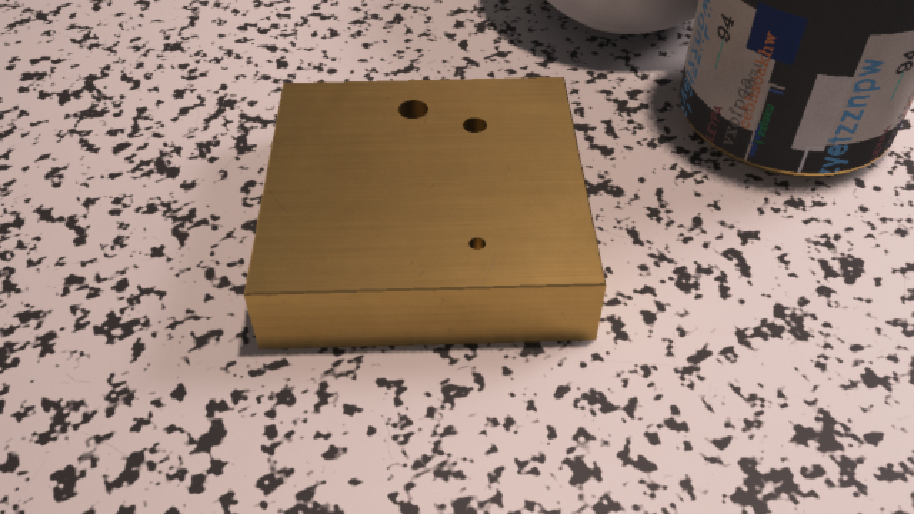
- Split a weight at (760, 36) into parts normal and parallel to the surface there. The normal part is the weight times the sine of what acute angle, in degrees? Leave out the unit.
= 0
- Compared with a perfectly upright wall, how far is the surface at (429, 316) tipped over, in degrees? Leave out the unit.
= 0
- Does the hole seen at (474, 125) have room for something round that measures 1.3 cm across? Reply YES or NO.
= NO
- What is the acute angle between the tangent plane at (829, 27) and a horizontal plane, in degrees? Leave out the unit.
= 90
